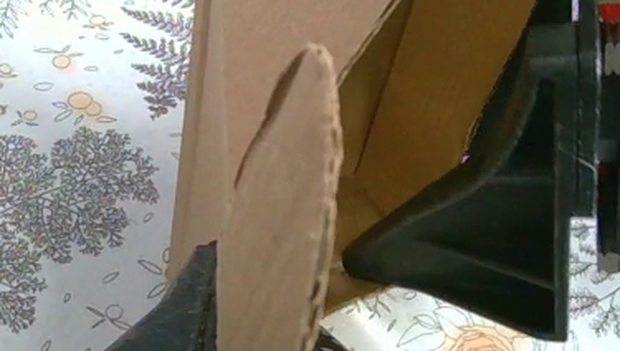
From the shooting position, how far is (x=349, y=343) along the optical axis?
0.309 metres

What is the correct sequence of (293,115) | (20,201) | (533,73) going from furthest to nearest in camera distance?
(20,201), (533,73), (293,115)

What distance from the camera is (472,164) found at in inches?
8.56

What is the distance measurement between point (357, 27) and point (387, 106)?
19.0 cm

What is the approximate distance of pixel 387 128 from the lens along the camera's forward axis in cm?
27.9

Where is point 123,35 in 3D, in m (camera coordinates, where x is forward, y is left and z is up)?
(0.354, 0.095, 0.071)

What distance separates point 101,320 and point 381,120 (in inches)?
5.30

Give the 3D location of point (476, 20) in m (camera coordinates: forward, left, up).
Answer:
(0.236, -0.053, 0.050)

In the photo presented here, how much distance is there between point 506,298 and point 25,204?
192 mm

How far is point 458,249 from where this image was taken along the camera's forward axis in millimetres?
235

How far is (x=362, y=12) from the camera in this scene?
86 millimetres

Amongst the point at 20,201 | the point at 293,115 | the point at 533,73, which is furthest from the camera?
the point at 20,201

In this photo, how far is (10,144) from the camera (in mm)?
300

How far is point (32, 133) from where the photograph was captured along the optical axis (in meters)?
0.307

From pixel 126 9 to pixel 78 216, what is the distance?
12.6 centimetres

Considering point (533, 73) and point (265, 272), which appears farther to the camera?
point (533, 73)

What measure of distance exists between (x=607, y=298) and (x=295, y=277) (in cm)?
34.7

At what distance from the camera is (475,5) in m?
0.233

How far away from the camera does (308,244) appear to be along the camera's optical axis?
0.212 ft

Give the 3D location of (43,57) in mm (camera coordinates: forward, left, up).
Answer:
(331, 128, 57)

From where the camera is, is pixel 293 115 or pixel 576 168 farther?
pixel 576 168

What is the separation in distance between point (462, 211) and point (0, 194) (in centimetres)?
18.7
